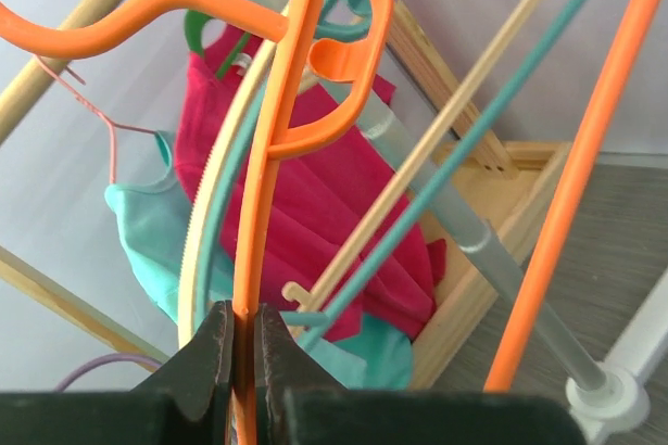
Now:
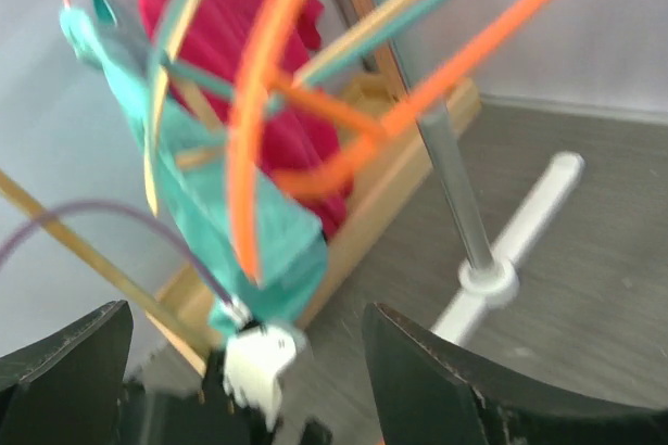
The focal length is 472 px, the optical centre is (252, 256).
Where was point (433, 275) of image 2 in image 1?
[539, 382]
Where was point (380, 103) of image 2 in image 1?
[475, 173]
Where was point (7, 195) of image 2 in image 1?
[91, 332]
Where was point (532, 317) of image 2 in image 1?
out of view
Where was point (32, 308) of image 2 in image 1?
hidden
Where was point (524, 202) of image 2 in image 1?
[651, 291]
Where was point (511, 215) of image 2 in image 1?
[634, 308]
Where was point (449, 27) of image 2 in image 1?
[536, 89]
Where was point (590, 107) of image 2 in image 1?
out of view
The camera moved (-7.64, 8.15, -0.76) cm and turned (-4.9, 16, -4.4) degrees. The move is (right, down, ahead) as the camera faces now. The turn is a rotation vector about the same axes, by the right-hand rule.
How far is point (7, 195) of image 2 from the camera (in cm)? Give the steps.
In image 1: (91, 332)
Lens distortion: small
Without the rotation = (91, 332) rotated by (4.9, -16, 4.4) degrees = (-79, 279)
Disparity in x = -79 - 7 = -86 px
Pixels from centre = -79 - 252 = -331 px
Depth = (focal length * move right - pixels from centre * move ahead) / disparity = (472 * (-7.64) - (-331) * (-0.76)) / (-86) = (-3606.08 - 251.56) / (-86) = -3857.64 / (-86) = 44.9 cm
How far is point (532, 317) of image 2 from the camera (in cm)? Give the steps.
In image 1: out of view, so can't triangulate
Depth by eye ~ 47.9 cm
